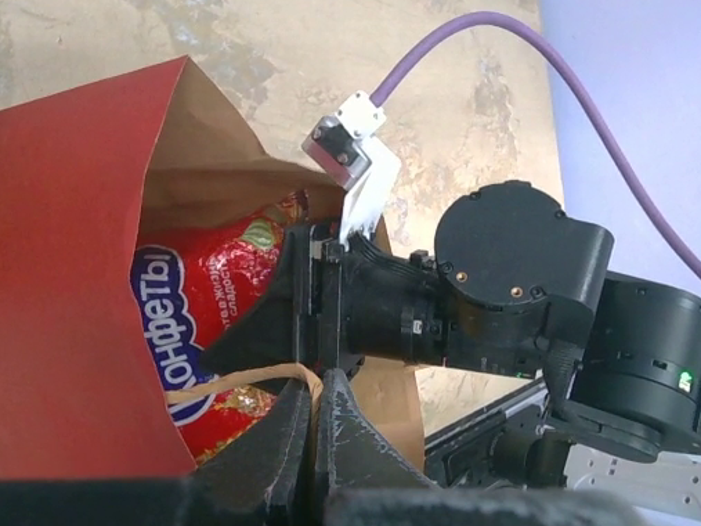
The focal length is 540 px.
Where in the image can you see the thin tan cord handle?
(239,374)

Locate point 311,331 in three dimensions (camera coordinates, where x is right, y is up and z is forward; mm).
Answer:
(-21, -38, 295)

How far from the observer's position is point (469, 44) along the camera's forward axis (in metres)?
0.721

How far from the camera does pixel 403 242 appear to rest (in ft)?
2.085

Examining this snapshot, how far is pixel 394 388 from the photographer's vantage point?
37.2 cm

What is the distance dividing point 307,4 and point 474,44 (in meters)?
0.264

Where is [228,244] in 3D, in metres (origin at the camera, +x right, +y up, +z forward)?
(-0.076, 0.011, 0.336)

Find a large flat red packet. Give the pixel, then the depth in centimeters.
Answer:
[198,305], 33.6 centimeters

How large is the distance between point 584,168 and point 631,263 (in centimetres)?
16.5

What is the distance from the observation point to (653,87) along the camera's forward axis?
2.485 feet

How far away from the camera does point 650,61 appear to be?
0.755 meters

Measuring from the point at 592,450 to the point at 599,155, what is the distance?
466mm

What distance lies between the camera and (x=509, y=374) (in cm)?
27.9

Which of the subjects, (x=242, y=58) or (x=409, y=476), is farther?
(x=242, y=58)

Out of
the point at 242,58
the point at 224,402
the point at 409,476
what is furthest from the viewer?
the point at 242,58

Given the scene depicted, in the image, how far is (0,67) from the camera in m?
0.401

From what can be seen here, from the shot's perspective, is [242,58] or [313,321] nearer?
[313,321]

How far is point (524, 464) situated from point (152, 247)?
538 millimetres

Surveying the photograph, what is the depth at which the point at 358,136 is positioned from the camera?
0.294m
